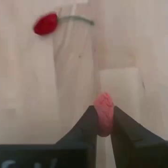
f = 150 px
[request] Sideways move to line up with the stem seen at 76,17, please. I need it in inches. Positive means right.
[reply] -1.0
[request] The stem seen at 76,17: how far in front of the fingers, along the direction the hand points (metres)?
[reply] 0.094
